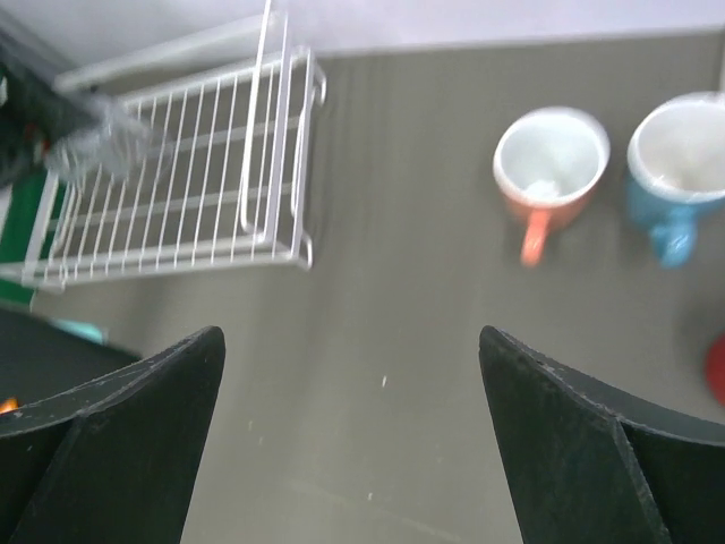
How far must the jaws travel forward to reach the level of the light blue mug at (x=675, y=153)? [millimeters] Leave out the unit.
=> 215
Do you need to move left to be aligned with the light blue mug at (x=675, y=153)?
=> no
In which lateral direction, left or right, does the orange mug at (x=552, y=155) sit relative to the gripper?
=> right
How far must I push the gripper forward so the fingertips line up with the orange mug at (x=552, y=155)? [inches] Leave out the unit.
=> 9.6
